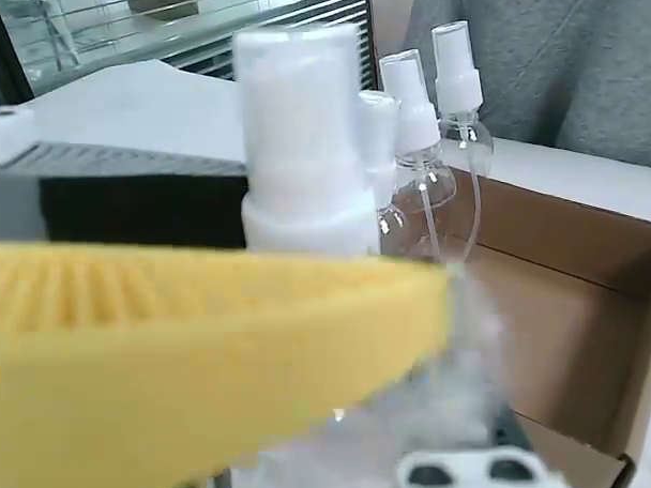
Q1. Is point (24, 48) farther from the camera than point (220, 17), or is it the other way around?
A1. point (220, 17)

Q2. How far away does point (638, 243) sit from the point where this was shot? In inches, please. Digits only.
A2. 10.7

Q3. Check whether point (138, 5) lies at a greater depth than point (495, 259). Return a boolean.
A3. true

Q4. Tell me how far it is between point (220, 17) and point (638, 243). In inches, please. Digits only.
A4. 31.7

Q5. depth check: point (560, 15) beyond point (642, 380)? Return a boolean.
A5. true

